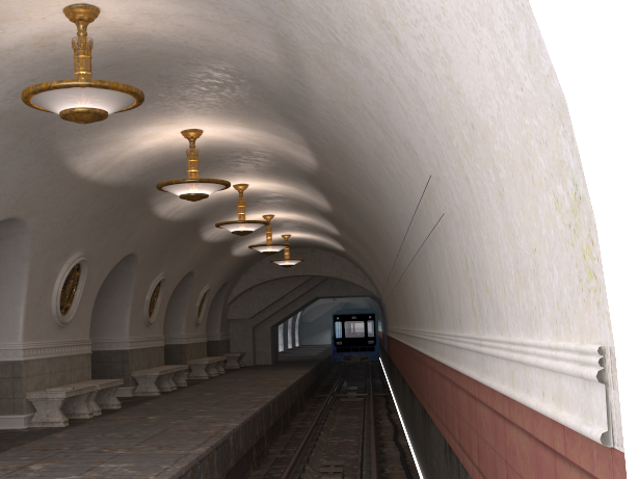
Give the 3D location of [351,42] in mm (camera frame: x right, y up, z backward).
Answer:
(190, 1173, -5562)

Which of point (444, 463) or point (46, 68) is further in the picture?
point (444, 463)

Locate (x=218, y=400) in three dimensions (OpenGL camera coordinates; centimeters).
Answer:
(-187, -301, -1704)

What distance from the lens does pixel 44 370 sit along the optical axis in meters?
13.8

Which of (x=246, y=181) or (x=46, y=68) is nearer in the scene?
(x=46, y=68)

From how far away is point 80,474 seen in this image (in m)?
8.45

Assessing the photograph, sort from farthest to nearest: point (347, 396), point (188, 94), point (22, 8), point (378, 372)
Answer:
point (378, 372), point (347, 396), point (188, 94), point (22, 8)

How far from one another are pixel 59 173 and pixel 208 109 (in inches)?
87.7

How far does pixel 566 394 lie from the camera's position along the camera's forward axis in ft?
9.67

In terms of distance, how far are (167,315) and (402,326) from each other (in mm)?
9945

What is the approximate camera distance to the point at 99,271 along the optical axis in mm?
16087

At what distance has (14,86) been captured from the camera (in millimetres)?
8852

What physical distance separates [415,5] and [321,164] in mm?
8565

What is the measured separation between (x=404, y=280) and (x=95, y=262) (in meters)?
5.79

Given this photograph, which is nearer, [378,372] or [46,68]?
[46,68]

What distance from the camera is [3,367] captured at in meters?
12.9

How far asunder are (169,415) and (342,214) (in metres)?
5.06

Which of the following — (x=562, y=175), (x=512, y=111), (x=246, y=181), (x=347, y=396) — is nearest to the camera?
(x=562, y=175)

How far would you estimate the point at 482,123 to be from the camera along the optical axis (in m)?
3.64

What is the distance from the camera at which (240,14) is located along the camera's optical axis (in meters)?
6.95

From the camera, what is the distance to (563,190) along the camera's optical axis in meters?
2.69

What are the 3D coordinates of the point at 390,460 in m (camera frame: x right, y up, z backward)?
(1.21, -3.80, -15.85)

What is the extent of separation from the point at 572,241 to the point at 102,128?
9.26 meters
